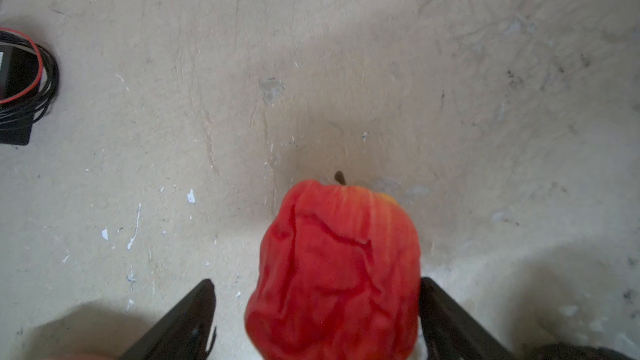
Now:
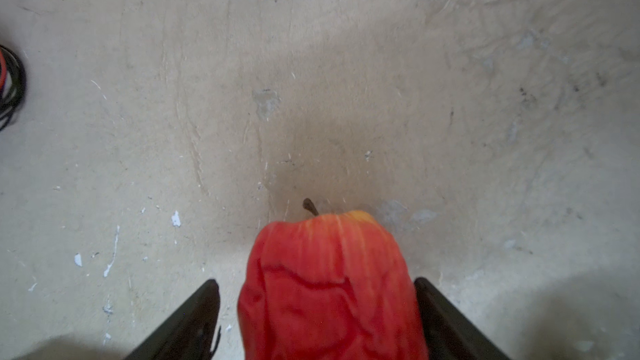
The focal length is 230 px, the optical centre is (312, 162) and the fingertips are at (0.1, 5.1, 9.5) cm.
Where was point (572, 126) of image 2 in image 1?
[558, 105]
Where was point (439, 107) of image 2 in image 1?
[431, 90]
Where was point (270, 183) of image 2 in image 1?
[275, 163]
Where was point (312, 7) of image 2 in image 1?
[313, 1]
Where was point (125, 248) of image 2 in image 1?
[146, 224]
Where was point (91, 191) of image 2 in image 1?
[116, 173]
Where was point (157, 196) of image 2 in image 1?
[174, 176]
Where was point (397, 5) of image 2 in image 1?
out of view
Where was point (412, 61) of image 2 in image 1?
[405, 49]
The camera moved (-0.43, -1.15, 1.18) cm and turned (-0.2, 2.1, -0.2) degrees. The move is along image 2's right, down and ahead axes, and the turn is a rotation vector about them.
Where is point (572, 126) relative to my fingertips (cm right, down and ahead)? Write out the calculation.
In image 1: (558, 105)
Lens distortion: small
Corrected for the turn = (558, 105) rotated by (0.2, -2.1, 0.2) degrees = (541, 107)
Disparity in x = 541 - 572 = -31 px
Pixels from centre = 541 - 312 = 229 px
Depth = (focal length * move right - pixels from centre * move ahead) / disparity = (230 * (-0.43) - 229 * 1.18) / (-31) = (-98.9 - 270.22) / (-31) = -369.12 / (-31) = 11.9 cm
Right of the camera ~ 13.5 cm
Down from the camera ~ -1.7 cm
From the fingertips = (right, down, depth) - fingertips = (13.5, -1.7, 11.9) - (0.1, 5.1, 9.5) = (13.4, -6.8, 2.4) cm
If I closed now, would that point be between the fingertips? no
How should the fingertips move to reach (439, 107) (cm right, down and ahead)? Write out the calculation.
In image 1: (431, 90)
Lens distortion: small
Corrected for the turn = (431, 90) rotated by (0.2, -2.1, 0.2) degrees = (421, 91)
Disparity in x = 421 - 439 = -18 px
Pixels from centre = 421 - 312 = 109 px
Depth = (focal length * move right - pixels from centre * move ahead) / disparity = (230 * (-0.43) - 109 * 1.18) / (-18) = (-98.9 - 128.62) / (-18) = -227.52 / (-18) = 12.6 cm
Right of the camera ~ 6.9 cm
Down from the camera ~ -2.8 cm
From the fingertips = (right, down, depth) - fingertips = (6.9, -2.8, 12.6) - (0.1, 5.1, 9.5) = (6.8, -7.9, 3.1) cm
If I closed now, would that point be between the fingertips? no
